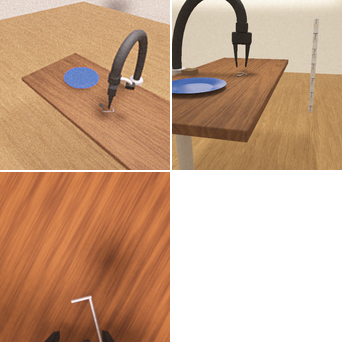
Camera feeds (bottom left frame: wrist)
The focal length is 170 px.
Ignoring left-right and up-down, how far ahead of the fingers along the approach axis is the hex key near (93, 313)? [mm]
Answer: approx. 31 mm
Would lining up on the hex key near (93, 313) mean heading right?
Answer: yes
